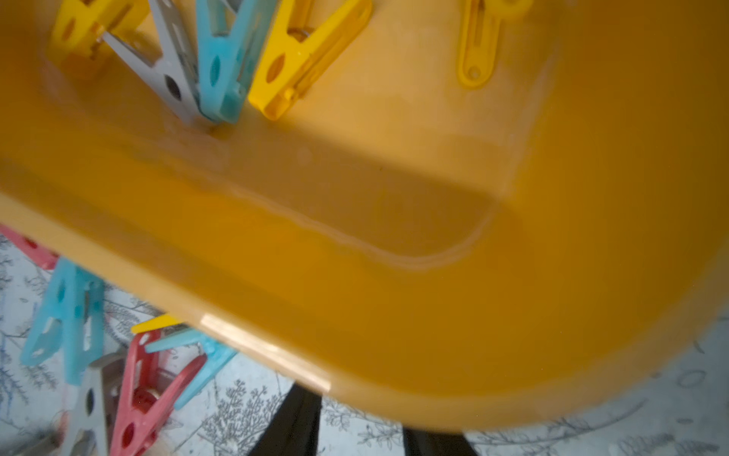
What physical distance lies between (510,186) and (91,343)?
0.20m

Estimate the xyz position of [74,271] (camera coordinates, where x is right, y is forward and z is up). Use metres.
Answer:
(-0.128, 0.114, -0.018)

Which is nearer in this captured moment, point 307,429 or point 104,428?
point 307,429

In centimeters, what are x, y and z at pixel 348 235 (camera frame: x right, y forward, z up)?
(-0.5, 10.8, -0.3)

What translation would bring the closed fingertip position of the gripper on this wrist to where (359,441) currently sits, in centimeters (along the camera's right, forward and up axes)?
(-0.1, 1.7, -3.7)

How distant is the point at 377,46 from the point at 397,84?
17 millimetres

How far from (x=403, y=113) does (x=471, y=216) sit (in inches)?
1.90

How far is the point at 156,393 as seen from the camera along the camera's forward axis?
0.12 m

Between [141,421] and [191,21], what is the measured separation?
0.542 feet

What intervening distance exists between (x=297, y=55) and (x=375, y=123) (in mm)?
38

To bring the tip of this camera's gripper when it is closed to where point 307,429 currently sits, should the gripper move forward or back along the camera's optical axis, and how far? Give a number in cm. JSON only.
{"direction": "back", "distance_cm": 3.2}

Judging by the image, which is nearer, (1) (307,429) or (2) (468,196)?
(1) (307,429)

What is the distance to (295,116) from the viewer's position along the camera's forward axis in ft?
0.36

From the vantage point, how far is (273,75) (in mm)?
100

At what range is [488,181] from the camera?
10.3 centimetres

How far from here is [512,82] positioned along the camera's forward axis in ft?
0.33

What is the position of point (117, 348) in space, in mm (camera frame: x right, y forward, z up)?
(-120, 126, -55)

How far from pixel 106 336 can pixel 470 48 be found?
0.21 meters

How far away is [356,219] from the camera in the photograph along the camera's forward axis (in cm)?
10.9

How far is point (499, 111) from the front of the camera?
10.2 centimetres

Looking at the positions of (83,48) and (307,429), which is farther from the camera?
(83,48)

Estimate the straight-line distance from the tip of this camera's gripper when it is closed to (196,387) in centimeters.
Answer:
8.0

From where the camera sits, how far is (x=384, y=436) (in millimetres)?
111

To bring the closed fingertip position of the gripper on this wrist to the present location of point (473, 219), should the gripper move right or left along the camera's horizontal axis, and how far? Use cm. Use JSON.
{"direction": "right", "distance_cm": 4.5}

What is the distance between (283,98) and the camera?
10.2 centimetres
